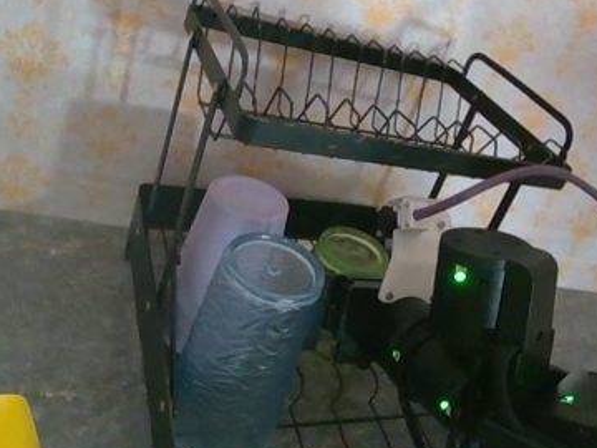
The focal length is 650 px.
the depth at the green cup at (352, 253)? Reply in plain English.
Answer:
49 cm.
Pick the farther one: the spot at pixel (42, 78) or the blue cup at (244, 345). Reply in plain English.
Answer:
The spot at pixel (42, 78).
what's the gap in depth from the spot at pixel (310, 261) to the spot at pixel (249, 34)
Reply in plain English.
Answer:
Estimated 14 cm.
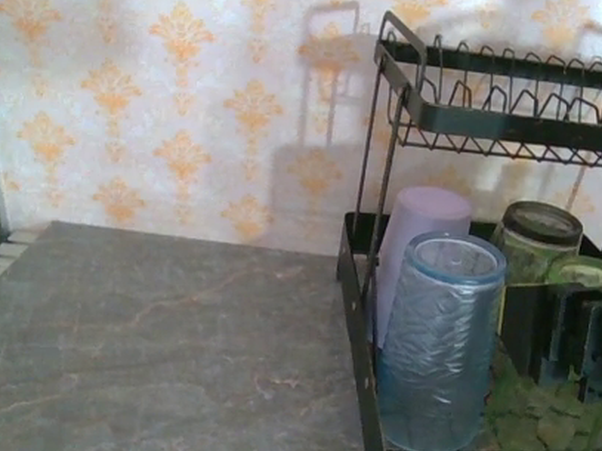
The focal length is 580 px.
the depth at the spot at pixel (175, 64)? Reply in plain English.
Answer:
60 cm.
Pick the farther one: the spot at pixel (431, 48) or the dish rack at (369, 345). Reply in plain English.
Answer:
The spot at pixel (431, 48).
